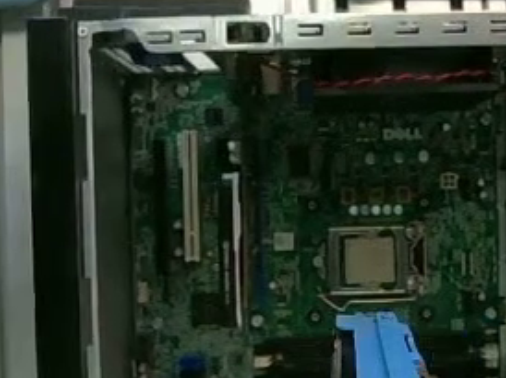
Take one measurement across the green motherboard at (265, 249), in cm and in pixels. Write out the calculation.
Physical size: about 24.3 cm
Endpoints: (135, 252), (499, 245)
Size in the image = sqrt((499 - 135)^2 + (252 - 245)^2) = 364 px
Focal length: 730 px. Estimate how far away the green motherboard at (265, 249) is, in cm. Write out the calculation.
Distance from the camera = focal length * physical size / size in the image = 730 * 24.3 / 364 = 48.7 cm
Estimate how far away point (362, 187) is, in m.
0.488
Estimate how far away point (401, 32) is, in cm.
33.3
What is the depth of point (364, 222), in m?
0.488
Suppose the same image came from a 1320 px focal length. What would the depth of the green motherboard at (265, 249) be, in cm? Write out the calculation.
Distance from the camera = focal length * physical size / size in the image = 1320 * 24.3 / 364 = 88.1 cm
